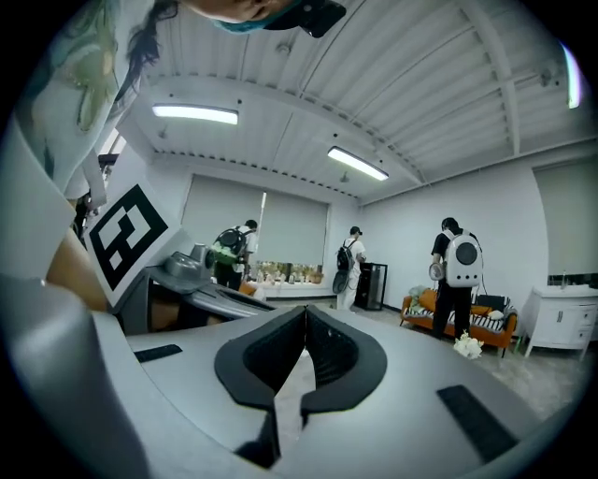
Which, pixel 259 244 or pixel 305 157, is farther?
pixel 259 244

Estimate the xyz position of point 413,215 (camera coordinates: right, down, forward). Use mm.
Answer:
(2275, -482, 2526)

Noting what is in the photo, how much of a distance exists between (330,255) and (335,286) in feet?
3.987

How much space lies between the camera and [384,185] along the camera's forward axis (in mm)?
2981

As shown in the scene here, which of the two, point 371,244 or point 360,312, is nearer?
point 360,312

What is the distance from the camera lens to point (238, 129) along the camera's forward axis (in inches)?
69.81

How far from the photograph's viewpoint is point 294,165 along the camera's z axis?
8.855ft

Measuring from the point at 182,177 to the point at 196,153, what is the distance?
0.597 meters

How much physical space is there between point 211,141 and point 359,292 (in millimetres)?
4318

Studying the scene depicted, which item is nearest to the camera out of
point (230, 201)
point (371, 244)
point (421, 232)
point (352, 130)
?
point (352, 130)

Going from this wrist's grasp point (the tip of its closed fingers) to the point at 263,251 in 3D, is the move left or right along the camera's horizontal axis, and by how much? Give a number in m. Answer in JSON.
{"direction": "left", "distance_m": 0.923}

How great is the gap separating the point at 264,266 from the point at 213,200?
1.874 metres

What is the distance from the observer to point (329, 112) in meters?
1.387

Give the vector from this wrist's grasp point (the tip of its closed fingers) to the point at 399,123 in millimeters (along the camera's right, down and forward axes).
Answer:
(1232, -1556, 1212)

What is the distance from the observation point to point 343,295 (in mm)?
2399

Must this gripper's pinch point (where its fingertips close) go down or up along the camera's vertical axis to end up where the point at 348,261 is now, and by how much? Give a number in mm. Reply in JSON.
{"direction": "down", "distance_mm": 349}

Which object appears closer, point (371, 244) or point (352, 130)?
point (352, 130)

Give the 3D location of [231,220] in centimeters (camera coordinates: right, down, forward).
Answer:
(-162.5, -40.2, 288.7)

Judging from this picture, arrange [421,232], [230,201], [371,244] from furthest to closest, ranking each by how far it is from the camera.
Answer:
[371,244]
[230,201]
[421,232]

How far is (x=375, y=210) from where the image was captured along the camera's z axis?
3.490m

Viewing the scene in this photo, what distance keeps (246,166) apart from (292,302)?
318.6cm

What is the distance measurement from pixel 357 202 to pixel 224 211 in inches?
138.77

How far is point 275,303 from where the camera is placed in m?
2.830

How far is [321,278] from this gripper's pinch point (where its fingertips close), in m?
3.593

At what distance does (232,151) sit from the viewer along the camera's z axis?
2284 mm

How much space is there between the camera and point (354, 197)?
391.9cm

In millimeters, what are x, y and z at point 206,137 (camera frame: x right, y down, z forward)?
(-1750, -1778, 1876)
